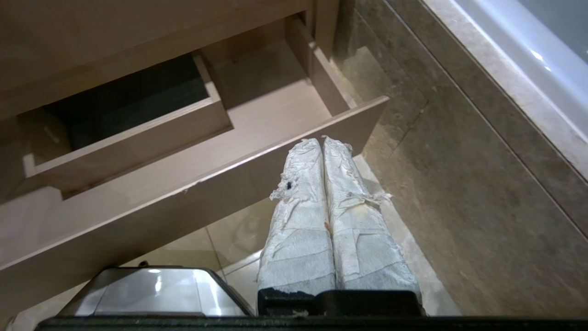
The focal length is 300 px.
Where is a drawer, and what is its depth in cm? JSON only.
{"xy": [109, 127], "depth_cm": 76.4}
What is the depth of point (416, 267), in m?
0.849
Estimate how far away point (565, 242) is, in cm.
40.5
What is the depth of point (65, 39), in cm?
49.7
